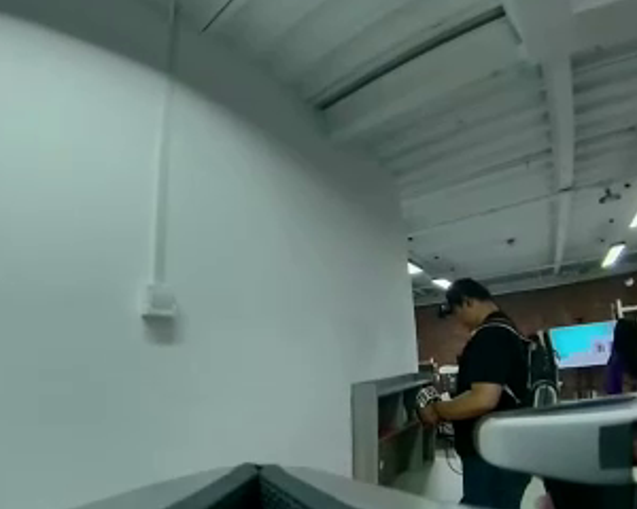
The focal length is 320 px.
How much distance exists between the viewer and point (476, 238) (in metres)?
4.10

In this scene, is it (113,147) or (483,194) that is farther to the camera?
(483,194)

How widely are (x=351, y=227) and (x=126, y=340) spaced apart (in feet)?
4.51

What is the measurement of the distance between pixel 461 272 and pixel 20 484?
5543 millimetres

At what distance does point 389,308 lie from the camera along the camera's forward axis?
202.3 centimetres

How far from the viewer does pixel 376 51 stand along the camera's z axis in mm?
1575

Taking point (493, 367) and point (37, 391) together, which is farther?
point (493, 367)

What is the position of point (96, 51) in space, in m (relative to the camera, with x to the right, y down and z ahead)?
(-0.674, -0.704, 0.826)

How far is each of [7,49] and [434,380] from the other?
8.850 feet

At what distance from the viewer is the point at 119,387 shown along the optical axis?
0.65m

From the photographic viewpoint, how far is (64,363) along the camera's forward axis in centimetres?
55.7

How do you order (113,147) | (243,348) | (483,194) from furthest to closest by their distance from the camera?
(483,194)
(243,348)
(113,147)

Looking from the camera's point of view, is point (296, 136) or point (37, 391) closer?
point (37, 391)

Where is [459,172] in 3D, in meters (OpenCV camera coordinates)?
(1.207, -0.708, 2.750)

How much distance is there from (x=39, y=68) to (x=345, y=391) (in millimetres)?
1705

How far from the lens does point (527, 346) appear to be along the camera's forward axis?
4.519ft

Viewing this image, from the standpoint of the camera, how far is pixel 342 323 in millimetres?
1542

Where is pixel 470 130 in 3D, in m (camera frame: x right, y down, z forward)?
(1.079, -0.883, 2.232)

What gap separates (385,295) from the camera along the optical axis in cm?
201.6

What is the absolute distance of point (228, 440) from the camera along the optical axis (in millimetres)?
865

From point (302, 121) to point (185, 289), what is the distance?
3.950 feet

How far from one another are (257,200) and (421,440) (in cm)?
173.9

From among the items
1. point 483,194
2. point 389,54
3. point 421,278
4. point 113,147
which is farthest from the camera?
point 421,278
